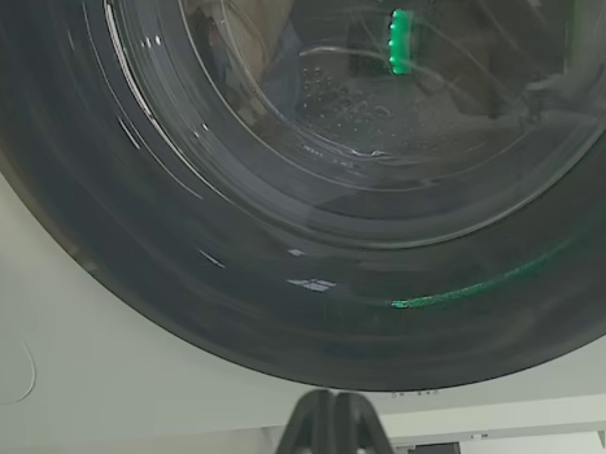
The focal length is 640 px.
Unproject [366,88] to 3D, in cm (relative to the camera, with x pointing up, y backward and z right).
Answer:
(8.3, -41.0, 4.0)

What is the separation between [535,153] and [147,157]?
226 mm

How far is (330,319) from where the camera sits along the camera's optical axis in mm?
392

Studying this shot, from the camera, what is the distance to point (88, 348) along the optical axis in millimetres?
478

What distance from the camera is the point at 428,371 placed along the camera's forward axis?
394 millimetres

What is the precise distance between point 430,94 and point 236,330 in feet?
0.615

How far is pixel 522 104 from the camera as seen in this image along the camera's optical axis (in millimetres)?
384

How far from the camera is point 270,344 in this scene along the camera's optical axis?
0.399 m

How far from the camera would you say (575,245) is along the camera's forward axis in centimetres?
36.5

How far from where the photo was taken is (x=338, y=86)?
0.411 meters

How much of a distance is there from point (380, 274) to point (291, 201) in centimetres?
7.5

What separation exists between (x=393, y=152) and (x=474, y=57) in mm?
71

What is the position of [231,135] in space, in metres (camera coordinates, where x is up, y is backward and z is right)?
(0.054, -0.407, -0.043)

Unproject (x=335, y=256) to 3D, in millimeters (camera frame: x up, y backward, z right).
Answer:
(-19, -391, 21)

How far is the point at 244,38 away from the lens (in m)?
0.401

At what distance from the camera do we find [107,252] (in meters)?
0.392

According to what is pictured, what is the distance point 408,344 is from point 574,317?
0.101m

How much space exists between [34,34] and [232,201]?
13.8 cm
